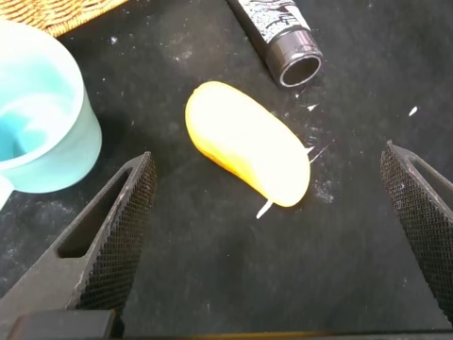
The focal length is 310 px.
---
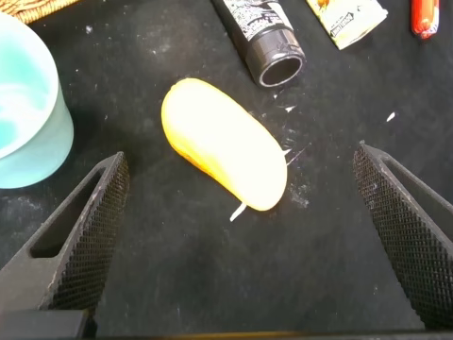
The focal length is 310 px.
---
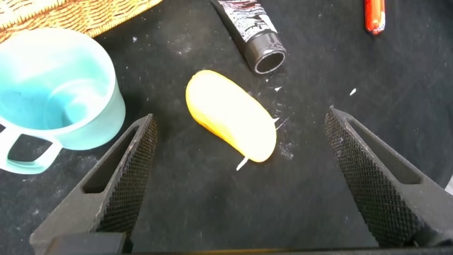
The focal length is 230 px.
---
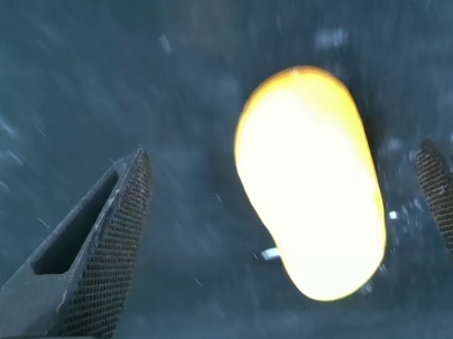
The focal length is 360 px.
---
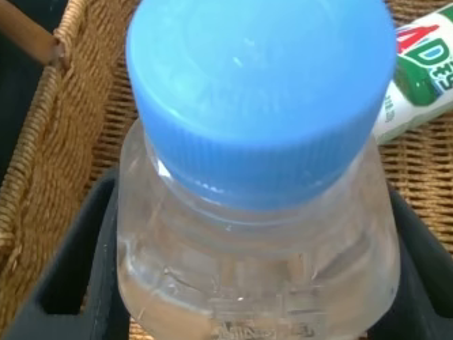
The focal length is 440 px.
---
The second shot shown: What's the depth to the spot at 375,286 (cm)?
28.9cm
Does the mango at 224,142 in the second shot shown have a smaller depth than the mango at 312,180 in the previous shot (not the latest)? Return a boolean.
false
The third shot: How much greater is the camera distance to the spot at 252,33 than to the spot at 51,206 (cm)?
6.8cm
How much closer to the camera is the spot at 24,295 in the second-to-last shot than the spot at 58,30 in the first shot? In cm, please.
18.5cm
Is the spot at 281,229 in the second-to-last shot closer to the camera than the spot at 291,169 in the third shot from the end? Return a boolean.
true
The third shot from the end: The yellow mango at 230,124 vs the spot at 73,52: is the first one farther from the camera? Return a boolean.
true
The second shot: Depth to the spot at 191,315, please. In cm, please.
22.9cm
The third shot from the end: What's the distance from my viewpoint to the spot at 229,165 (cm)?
26.7cm
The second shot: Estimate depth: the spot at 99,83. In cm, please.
24.6cm
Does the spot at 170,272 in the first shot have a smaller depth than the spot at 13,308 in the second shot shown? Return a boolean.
false
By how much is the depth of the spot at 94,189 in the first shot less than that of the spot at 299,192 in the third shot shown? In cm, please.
3.8cm
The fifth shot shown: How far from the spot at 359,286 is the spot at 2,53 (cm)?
29.9cm
